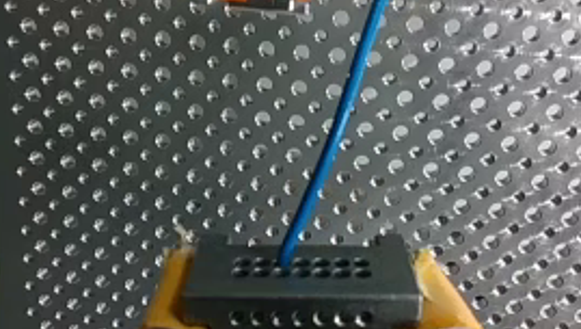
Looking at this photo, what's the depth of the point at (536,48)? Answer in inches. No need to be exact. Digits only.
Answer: 14
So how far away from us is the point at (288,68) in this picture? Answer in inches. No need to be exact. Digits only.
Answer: 15
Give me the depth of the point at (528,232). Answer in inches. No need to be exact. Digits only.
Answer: 15
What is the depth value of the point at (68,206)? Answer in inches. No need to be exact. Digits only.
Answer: 16
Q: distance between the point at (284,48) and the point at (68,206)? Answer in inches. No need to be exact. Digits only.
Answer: 7
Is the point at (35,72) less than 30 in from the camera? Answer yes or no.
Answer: yes
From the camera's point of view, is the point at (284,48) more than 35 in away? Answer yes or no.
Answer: no
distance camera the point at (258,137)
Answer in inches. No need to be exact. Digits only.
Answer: 15
